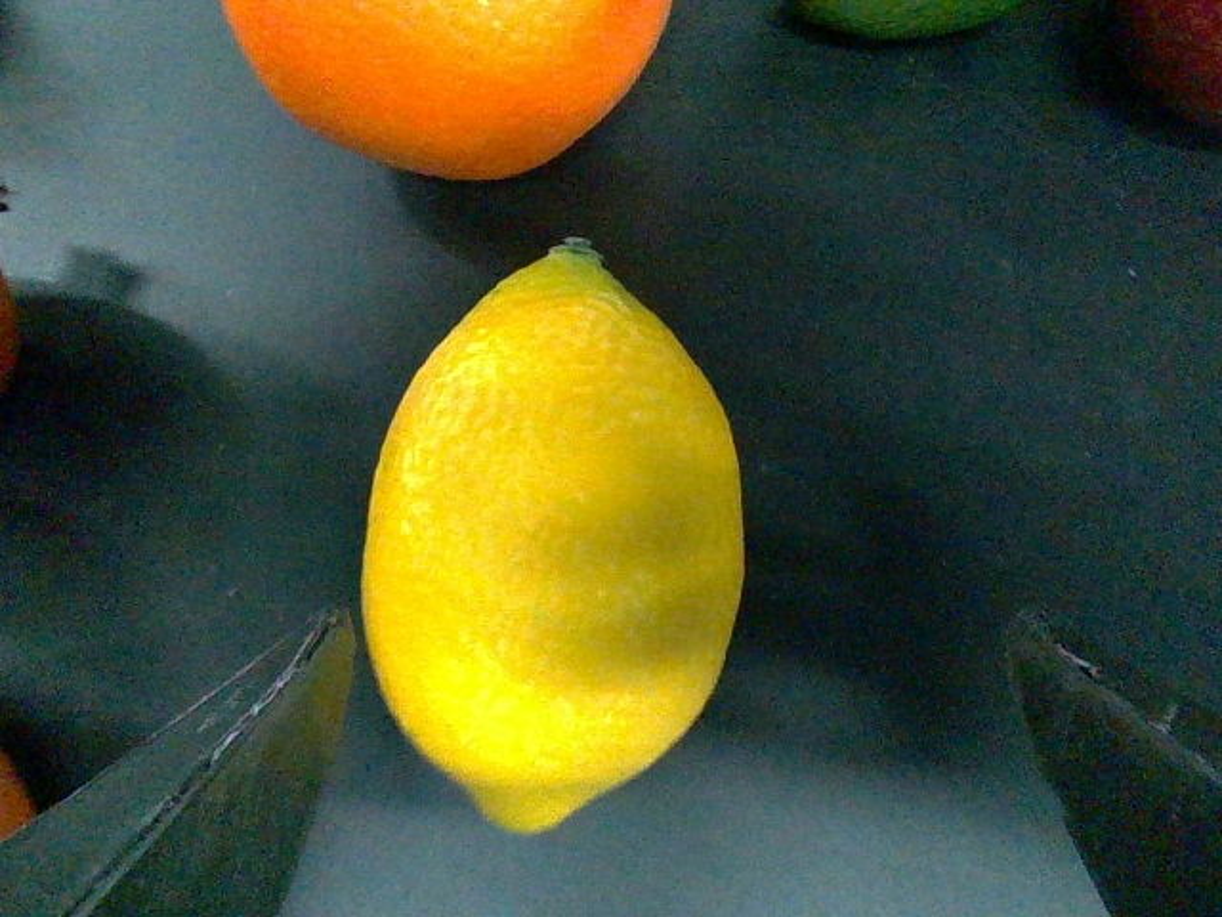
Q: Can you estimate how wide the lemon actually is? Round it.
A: Close to 7 cm.
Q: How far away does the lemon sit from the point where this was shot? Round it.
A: 10 cm or so.
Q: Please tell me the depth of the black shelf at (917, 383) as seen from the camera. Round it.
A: About 18 cm.
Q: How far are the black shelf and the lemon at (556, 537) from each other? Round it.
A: About 11 cm apart.
